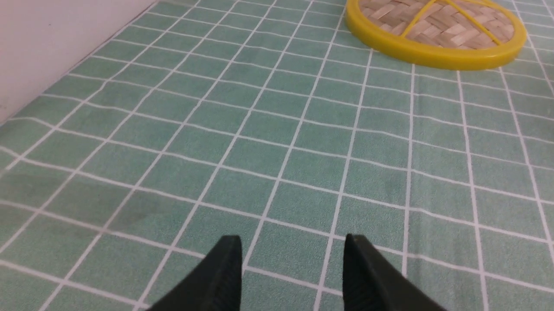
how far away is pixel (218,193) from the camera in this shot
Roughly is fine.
approx. 11 inches
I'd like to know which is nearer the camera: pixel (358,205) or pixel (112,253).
pixel (112,253)
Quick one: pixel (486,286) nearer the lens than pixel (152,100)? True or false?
true
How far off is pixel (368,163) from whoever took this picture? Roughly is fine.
approx. 12 inches
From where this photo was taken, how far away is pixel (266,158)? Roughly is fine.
approx. 12 inches
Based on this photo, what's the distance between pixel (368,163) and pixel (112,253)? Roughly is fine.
approx. 8 inches
